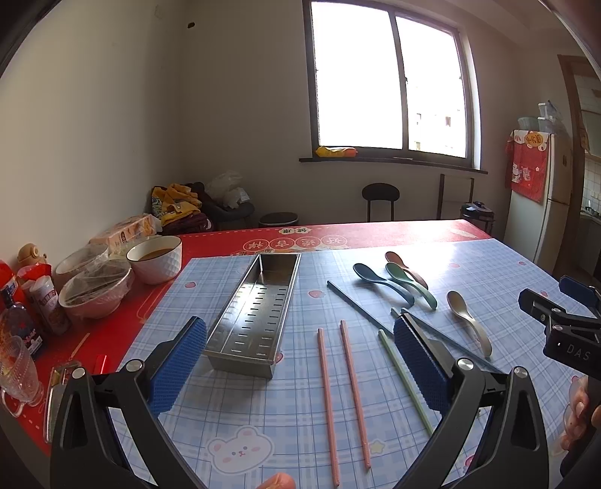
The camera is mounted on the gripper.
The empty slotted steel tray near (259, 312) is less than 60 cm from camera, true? Yes
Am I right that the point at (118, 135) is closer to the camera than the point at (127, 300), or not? No
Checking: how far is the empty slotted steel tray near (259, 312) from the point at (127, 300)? roughly 31.0 cm
